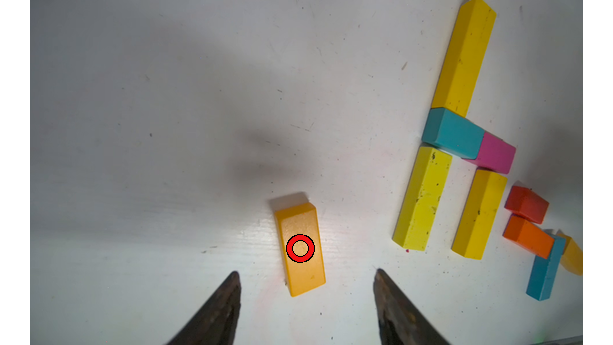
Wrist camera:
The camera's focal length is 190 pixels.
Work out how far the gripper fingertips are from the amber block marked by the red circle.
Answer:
46 mm
